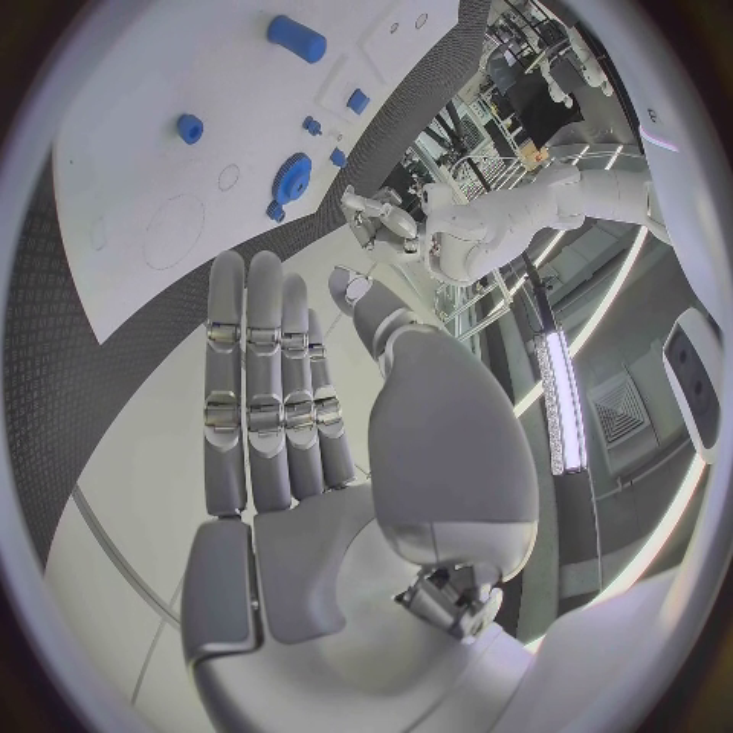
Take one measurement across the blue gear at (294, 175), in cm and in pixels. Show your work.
Actual span ≈ 6.1 cm
Edges: (280, 204), (305, 154)
Apparent span = √((305 - 280)² + (204 - 154)²) = 56 px
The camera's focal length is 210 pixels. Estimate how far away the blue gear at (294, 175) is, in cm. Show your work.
Distance from the camera = focal length × actual span / apparent span = 210 × 6.1 / 56 = 22.9 cm
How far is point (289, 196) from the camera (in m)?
0.23
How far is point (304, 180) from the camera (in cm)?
23.0
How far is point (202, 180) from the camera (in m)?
0.12
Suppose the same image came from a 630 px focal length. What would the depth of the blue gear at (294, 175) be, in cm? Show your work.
Distance from the camera = focal length × actual span / apparent span = 630 × 6.1 / 56 = 68.6 cm
